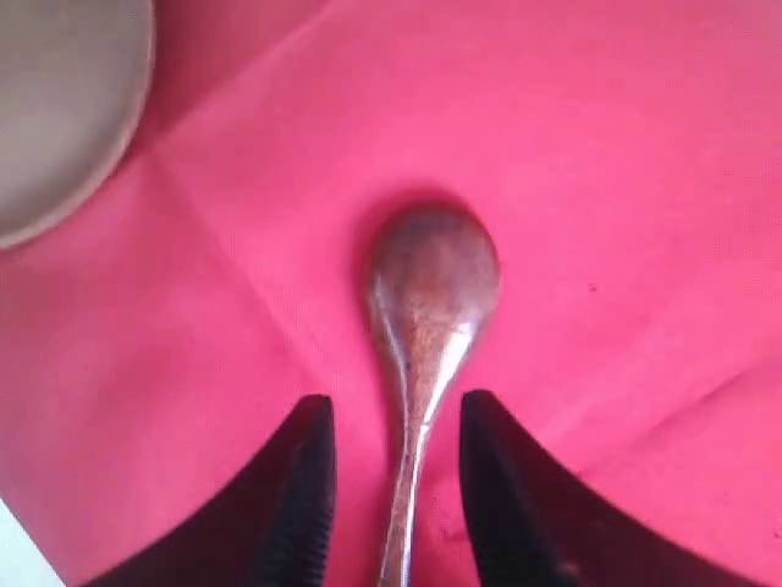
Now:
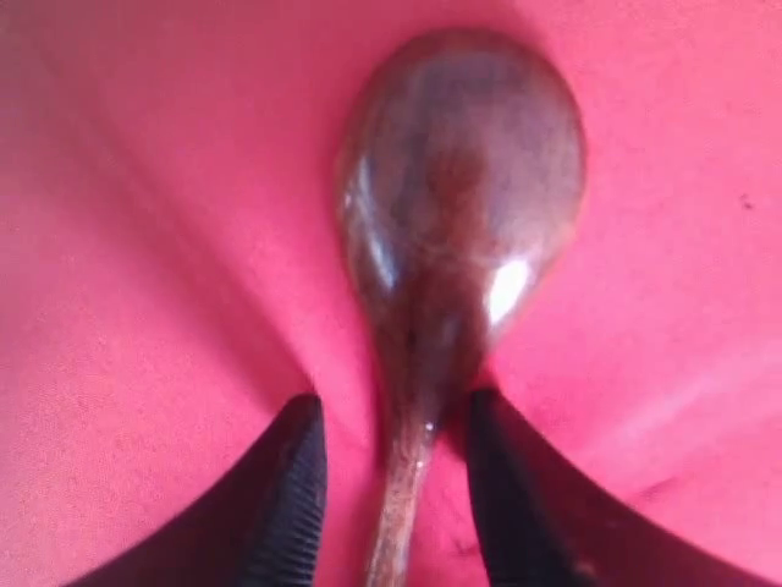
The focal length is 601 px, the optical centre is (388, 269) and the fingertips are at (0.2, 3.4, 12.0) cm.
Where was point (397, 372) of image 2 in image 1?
[400, 387]
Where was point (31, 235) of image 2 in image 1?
[177, 303]
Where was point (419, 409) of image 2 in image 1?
[415, 413]
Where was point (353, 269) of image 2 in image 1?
[373, 326]
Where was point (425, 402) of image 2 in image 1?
[419, 409]
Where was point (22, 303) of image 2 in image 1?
[168, 346]
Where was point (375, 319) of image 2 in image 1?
[387, 358]
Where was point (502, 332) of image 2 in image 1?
[461, 363]
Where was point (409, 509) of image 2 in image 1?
[411, 499]
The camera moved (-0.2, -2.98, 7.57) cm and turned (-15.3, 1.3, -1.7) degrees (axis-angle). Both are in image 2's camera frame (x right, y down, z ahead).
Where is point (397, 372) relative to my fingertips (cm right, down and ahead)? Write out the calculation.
In image 1: (400, 387)
Lens distortion: small
Without the rotation = (400, 387) rotated by (15.3, -1.3, 1.7) degrees = (385, 225)
Disparity in y = 225 − 372 = -147 px
Pixels from centre = 225 − 269 = -44 px
Depth = (focal length × move down − pixels from centre × move ahead) ÷ disparity = (601 × (-2.98) − (-44) × 7.57) ÷ (-147) = (-1790.98 − (-333.08)) ÷ (-147) = -1457.9 ÷ (-147) = 9.9 cm
Right of the camera = (x − centre x) × depth ÷ focal length = (397 − 388) × 9.9 ÷ 601 = 0.1 cm
Down from the camera = (y − centre y) × depth ÷ focal length = (372 − 269) × 9.9 ÷ 601 = 1.7 cm
Offset = (right, down, depth) − fingertips = (0.1, 1.7, 9.9) − (0.2, 3.4, 12.0) = (-0.1, -1.7, -2.1) cm
Would closing now pinch that exact spot? no
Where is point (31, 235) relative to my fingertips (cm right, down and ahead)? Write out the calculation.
In image 1: (177, 303)
Lens distortion: small
Without the rotation = (177, 303) rotated by (15.3, -1.3, 1.7) degrees = (158, 133)
Disparity in x = 158 − 31 = 127 px
Pixels from centre = 158 − 388 = -230 px
Depth = (focal length × move right − pixels from centre × move ahead) ÷ disparity = (601 × (-0.2) − (-230) × 7.57) ÷ 127 = (-120.2 − (-1741.1)) ÷ 127 = 1620.9 ÷ 127 = 12.8 cm
Right of the camera = (x − centre x) × depth ÷ focal length = (31 − 388) × 12.8 ÷ 601 = -7.6 cm
Down from the camera = (y − centre y) × depth ÷ focal length = (235 − 269) × 12.8 ÷ 601 = -0.7 cm
Offset = (right, down, depth) − fingertips = (-7.6, -0.7, 12.8) − (0.2, 3.4, 12.0) = (-7.8, -4.1, 0.8) cm
Would closing now pinch that exact spot? no
